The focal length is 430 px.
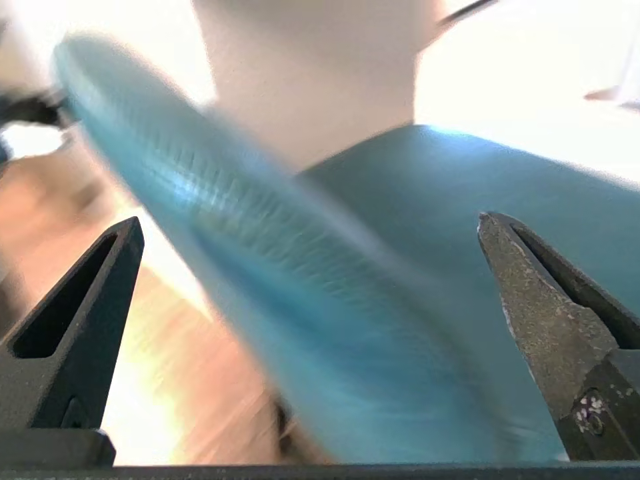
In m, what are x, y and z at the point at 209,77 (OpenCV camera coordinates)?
(-0.173, -0.252, 0.655)

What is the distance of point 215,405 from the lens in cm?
96.4

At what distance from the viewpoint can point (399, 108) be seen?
1.04 metres

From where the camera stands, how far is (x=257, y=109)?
0.75 meters

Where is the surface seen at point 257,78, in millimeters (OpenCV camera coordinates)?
(-107, -273, 719)

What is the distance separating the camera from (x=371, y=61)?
0.91 meters

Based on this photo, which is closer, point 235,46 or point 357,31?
point 235,46

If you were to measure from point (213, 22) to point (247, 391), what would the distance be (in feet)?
2.51

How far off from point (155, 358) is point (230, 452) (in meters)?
0.35

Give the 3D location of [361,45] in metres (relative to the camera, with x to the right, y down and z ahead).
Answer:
(0.082, -0.391, 0.871)

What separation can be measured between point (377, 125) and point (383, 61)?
0.14 metres

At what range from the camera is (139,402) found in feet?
3.26

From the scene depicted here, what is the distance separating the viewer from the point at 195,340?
112.2 cm

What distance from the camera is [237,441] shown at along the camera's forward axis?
2.923 ft

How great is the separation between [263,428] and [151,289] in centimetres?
62.0

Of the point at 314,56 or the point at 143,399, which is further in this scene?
the point at 143,399

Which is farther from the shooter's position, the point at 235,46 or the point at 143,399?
the point at 143,399

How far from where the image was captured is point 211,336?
1.13 m

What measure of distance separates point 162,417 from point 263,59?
79.7 centimetres

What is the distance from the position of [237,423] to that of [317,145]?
0.62 metres

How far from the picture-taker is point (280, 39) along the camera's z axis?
724 millimetres
